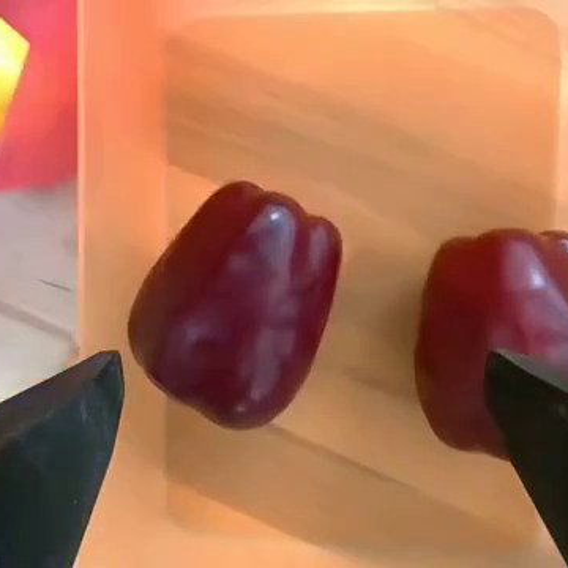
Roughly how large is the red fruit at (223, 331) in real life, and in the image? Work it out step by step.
True size ≈ 7.5 cm
Edges: (183, 402), (296, 204)
Apparent size = sqrt((296 - 183)^2 + (402 - 204)^2) = 228 px
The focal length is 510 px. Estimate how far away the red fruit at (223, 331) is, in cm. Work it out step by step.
Distance from the camera = focal length * true size / apparent size = 510 * 7.5 / 228 = 16.8 cm
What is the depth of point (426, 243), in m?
0.22
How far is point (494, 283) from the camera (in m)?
0.17
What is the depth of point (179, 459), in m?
0.24
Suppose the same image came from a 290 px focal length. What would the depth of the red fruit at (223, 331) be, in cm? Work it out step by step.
Distance from the camera = focal length * true size / apparent size = 290 * 7.5 / 228 = 9.5 cm
